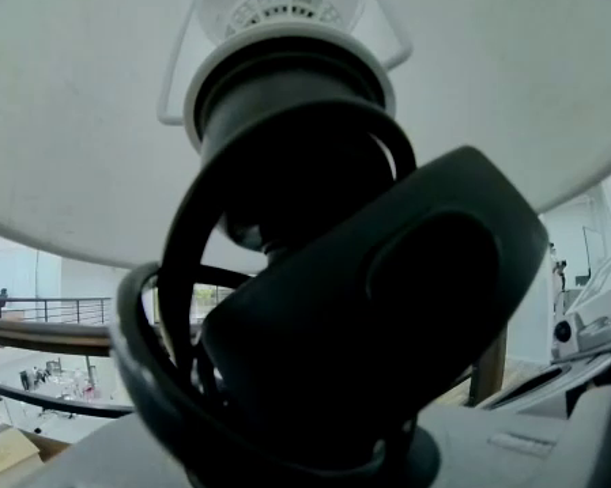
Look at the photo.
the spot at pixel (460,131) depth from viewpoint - 1239 mm.
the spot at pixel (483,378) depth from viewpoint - 852 mm.
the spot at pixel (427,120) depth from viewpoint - 1390 mm.
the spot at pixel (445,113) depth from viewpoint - 1244 mm.
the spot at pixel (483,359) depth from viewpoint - 885 mm.
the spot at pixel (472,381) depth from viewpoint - 779 mm.
